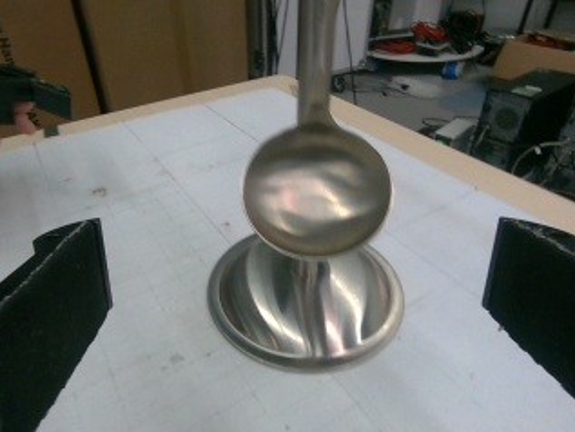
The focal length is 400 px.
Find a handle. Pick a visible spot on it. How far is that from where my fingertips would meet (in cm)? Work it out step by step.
Where the fingertips would meet: pixel (284, 240), depth ≈ 11.2 cm
Handle: pixel (320, 33), depth ≈ 19.6 cm
Ahead = object depth − fingertip depth = 19.6 − 11.2 = 8.4 cm
Right of the fingertips ≈ 2.5 cm
Down from the fingertips ≈ -9.8 cm
Distance = √(ahead² + right² + down²) = √(8.4² + 2.5² + (-9.8)²) = 13.1 cm
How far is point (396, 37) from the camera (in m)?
2.64
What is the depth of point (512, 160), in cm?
146.2
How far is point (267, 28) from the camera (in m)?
2.10
